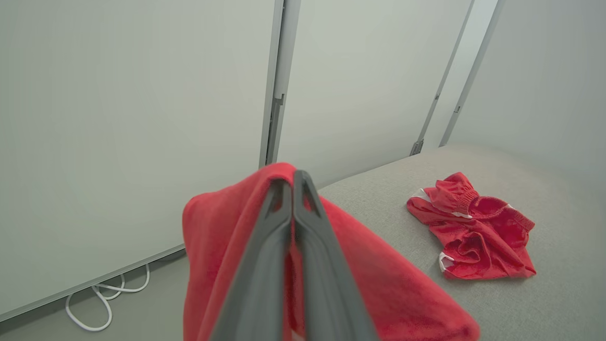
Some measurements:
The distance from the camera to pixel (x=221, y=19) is 53.1 cm.
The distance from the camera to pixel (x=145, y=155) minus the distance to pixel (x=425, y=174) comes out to -16.7 cm.
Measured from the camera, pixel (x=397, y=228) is 50.3 cm away.
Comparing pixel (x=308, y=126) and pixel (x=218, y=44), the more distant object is pixel (x=308, y=126).
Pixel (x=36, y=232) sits 47.6 cm from the camera.
